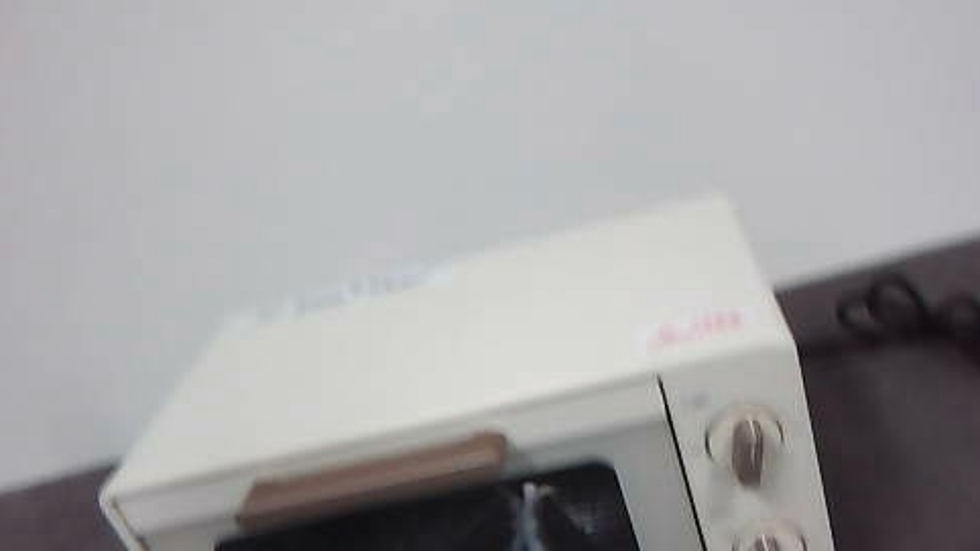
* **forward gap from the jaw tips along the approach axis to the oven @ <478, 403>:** 287 millimetres
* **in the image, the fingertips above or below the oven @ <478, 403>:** below
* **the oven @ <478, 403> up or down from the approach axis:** down
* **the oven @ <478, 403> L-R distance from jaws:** 25 millimetres to the left
